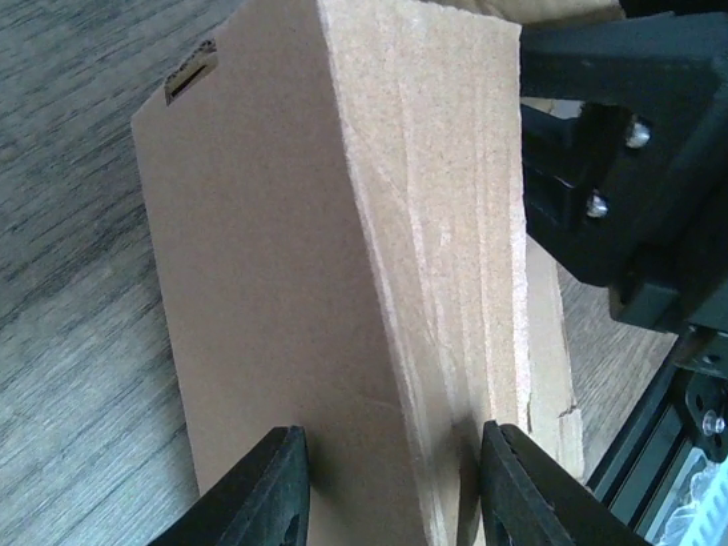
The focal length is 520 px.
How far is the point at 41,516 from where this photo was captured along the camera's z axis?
0.504ft

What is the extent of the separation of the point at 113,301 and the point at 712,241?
15.9 cm

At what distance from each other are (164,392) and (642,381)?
259 mm

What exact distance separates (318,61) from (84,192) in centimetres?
11.9

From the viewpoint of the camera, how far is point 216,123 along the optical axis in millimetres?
93

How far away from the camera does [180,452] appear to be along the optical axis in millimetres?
172

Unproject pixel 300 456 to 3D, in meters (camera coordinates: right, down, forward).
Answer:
(-0.011, 0.032, 0.092)

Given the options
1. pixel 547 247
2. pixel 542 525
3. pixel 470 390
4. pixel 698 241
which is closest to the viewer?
pixel 542 525

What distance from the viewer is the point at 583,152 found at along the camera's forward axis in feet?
0.443

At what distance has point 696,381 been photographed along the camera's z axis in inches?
11.88

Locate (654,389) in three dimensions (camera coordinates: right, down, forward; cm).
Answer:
(17.1, 6.9, 29.7)

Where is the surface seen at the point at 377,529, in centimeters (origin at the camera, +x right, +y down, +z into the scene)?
(0.2, 4.2, 8.5)

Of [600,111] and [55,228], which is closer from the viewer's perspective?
[600,111]

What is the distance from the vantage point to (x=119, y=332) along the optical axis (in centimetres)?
16.2

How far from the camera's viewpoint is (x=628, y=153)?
10.7 centimetres

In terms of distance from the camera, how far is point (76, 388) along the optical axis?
15.7cm

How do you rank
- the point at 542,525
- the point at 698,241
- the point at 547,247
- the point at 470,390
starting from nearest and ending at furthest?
the point at 542,525 → the point at 470,390 → the point at 698,241 → the point at 547,247

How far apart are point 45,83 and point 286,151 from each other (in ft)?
0.377

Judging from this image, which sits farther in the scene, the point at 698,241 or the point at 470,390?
the point at 698,241

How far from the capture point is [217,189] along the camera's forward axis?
99 millimetres

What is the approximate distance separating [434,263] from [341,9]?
0.037 meters

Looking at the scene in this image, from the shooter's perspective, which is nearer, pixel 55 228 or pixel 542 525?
pixel 542 525

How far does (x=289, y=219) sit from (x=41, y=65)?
0.385 feet
